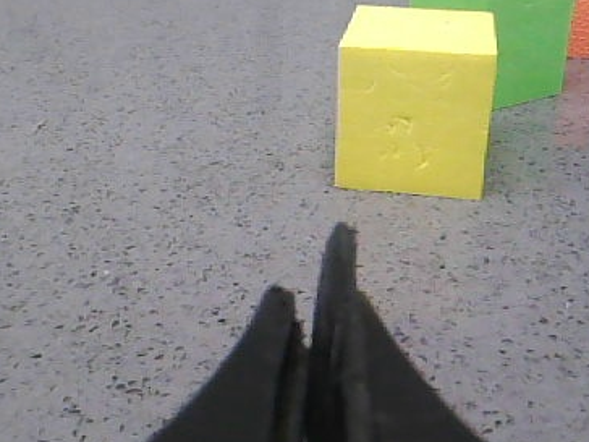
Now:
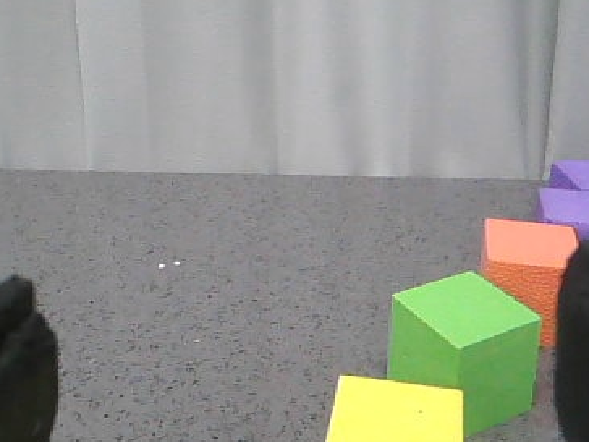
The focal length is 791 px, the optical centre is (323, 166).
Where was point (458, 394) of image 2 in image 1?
[488, 14]
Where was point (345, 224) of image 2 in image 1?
out of view
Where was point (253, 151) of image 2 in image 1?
out of view
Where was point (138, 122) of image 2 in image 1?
out of view
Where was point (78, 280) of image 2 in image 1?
[75, 19]
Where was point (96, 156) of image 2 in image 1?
out of view
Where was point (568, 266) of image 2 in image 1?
on the gripper
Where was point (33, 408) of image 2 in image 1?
on the gripper
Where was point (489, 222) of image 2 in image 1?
out of view
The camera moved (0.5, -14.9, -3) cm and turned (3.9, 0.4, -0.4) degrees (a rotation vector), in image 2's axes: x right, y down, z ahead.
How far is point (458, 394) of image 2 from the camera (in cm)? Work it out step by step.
Same point in image 1: (488, 14)
Lens distortion: small
Without the rotation = (488, 14) rotated by (-3.9, -0.4, 0.4) degrees = (481, 70)
Disparity in y = 70 - 394 = -324 px
Pixels from centre = 70 - 166 = -96 px
Depth = (focal length * move down - pixels from centre * move ahead) / disparity = (791 * (-14.9) - (-96) * (-3)) / (-324) = (-11785.9 - 288) / (-324) = -12073.9 / (-324) = 37.3 cm
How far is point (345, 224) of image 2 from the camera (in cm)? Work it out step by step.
Same point in image 1: out of view, so can't triangulate
Depth ≈ 68.2 cm
